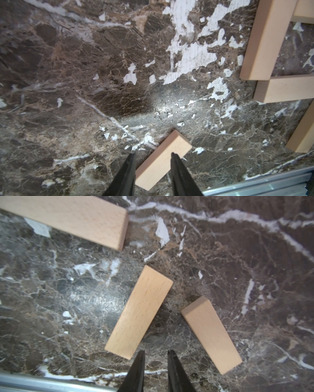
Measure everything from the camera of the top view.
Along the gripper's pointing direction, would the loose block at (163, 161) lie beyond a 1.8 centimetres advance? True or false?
True.

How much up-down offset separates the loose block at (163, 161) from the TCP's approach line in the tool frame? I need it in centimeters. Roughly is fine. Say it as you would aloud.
Five centimetres down.

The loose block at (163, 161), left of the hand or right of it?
Right.

